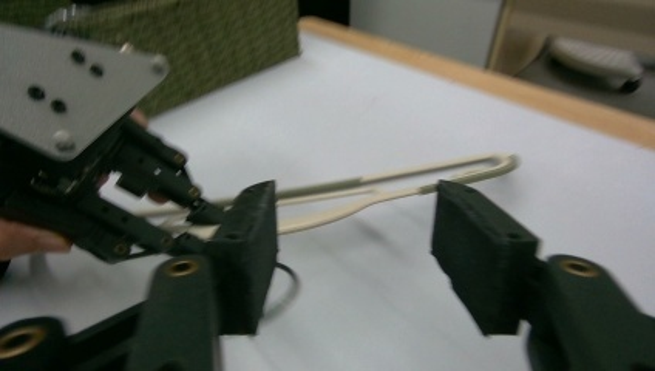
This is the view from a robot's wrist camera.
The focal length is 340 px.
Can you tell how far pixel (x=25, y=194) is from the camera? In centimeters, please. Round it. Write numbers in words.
fifteen centimetres
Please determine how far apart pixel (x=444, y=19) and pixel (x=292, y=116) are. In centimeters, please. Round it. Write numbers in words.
one hundred thirty centimetres
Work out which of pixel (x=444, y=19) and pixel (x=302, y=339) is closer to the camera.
pixel (x=302, y=339)
